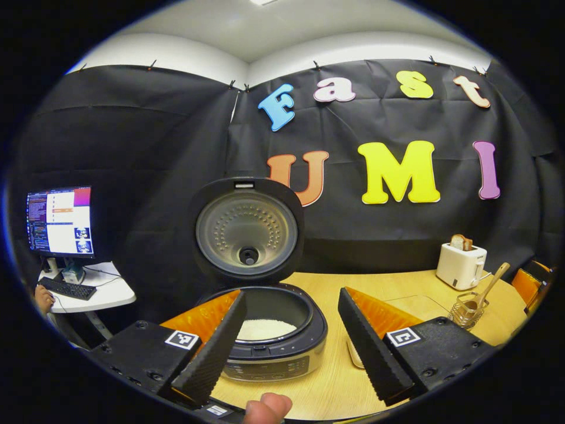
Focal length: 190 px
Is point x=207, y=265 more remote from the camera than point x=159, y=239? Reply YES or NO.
NO

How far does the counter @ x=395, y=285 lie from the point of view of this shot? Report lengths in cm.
53.2

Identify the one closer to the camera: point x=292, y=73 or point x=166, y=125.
point x=166, y=125

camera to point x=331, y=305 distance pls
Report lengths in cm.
47.6

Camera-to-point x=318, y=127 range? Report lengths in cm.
78.8

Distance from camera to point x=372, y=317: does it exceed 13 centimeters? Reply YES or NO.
NO

